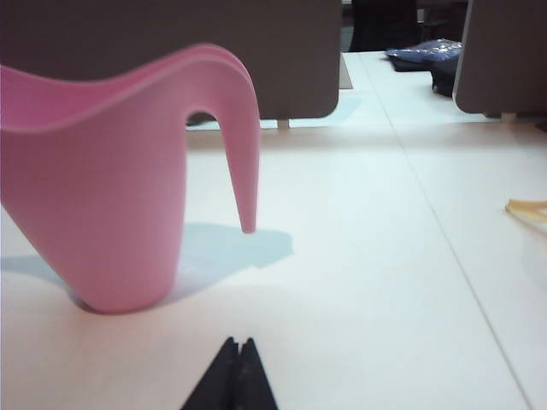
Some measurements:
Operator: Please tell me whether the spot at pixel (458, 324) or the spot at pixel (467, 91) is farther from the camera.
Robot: That would be the spot at pixel (467, 91).
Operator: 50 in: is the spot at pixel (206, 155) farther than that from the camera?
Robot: no
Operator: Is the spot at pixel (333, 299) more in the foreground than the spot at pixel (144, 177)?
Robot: no
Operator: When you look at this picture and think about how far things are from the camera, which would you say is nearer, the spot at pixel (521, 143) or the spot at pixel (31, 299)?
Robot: The spot at pixel (31, 299) is closest.
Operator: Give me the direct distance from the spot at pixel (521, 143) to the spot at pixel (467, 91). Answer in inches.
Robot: Best guess: 4.9 in.
